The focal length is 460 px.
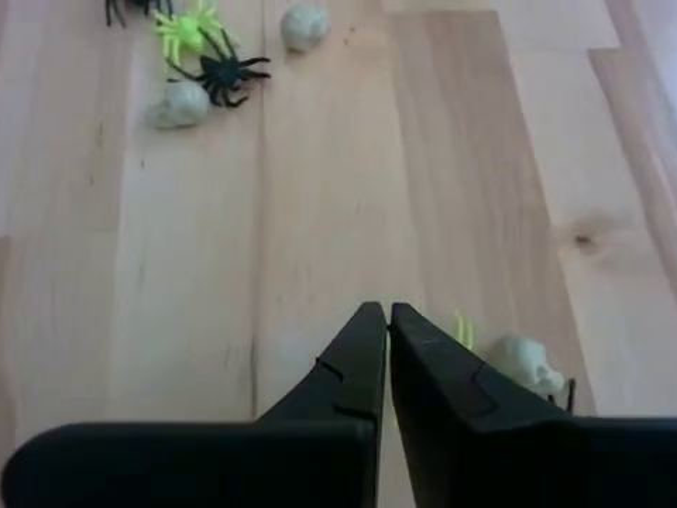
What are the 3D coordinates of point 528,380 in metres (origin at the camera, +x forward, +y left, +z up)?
(0.125, -0.052, -0.035)

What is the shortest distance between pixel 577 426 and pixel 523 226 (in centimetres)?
11.4

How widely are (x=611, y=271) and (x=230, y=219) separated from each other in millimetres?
117

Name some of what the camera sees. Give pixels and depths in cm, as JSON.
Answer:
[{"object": "black spider", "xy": [229, 71], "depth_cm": 15.5}]

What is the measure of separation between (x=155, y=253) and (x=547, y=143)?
13.1 cm

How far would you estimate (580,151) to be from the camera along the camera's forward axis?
0.15 meters

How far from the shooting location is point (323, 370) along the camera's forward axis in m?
0.07

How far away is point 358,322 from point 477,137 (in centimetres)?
8.9

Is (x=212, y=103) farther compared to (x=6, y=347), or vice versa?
(x=212, y=103)

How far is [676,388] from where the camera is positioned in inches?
4.99

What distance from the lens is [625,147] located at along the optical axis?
0.15 m

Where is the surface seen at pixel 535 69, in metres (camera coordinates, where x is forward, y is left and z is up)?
(0.162, -0.071, 0.066)

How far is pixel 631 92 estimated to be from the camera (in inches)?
6.27

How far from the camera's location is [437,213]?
0.468 feet

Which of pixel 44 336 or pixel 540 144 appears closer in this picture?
pixel 44 336

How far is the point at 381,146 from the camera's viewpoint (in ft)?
0.49

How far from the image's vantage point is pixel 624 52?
6.50 inches
